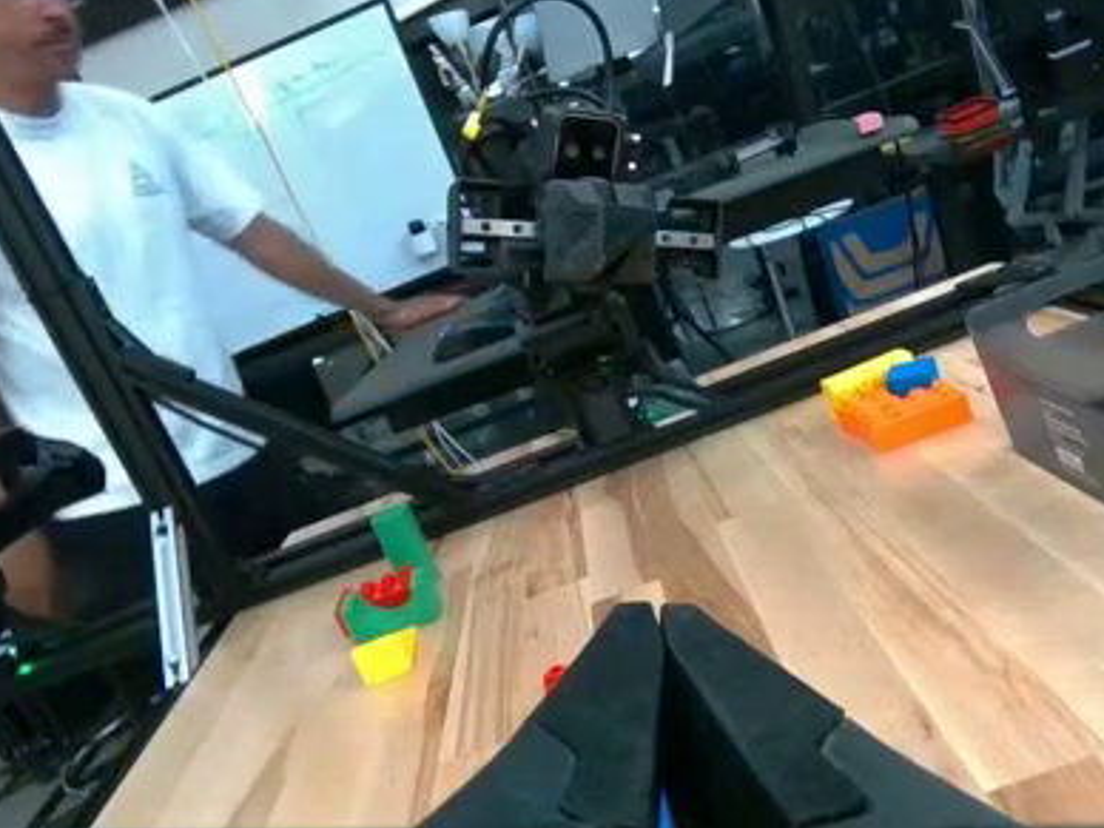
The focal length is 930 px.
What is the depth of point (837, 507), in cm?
55.9
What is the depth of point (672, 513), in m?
0.651
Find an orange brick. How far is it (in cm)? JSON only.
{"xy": [892, 422], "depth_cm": 60.7}
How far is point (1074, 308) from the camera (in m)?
0.556
